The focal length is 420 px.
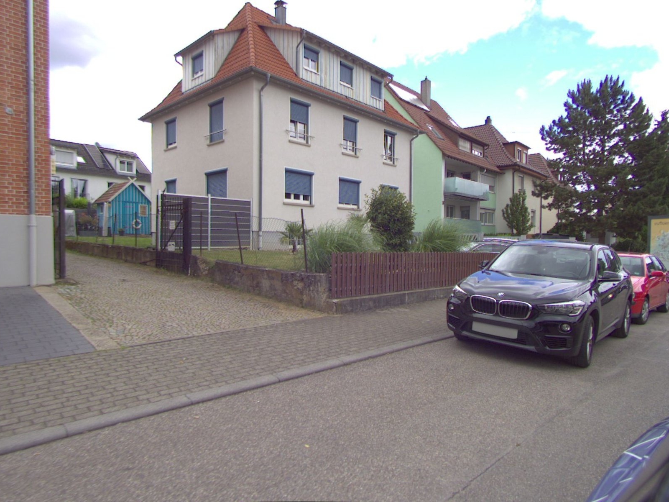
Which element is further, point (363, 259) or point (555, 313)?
point (363, 259)

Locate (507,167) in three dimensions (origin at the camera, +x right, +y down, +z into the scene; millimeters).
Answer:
(14931, -7008, 37193)

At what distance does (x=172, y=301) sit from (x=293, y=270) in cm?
246

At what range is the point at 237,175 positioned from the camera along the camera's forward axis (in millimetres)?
16255

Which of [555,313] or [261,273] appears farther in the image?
[261,273]

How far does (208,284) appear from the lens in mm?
9998

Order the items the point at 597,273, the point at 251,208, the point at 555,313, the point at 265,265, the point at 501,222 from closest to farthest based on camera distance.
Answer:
1. the point at 555,313
2. the point at 597,273
3. the point at 265,265
4. the point at 251,208
5. the point at 501,222

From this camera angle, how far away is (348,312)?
8.05 m

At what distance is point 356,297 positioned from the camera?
8.30m

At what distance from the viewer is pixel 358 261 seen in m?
8.48

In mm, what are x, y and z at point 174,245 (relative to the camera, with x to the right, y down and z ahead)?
(-4566, -154, 11543)

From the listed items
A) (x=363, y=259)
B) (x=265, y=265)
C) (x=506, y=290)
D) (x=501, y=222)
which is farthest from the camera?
(x=501, y=222)

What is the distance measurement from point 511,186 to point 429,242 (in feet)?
90.8

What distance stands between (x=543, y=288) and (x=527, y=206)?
108ft

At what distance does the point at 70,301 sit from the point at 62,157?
3970 centimetres

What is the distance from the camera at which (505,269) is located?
22.2 ft

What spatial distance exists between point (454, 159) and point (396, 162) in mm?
11184

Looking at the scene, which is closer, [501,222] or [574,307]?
[574,307]

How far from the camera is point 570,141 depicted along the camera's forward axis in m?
28.6

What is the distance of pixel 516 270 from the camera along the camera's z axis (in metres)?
6.64

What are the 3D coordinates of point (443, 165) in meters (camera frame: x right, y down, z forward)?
(7.59, -5.79, 29.67)

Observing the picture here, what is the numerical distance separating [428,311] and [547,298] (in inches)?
124

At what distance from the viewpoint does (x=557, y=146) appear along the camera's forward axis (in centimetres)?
2932
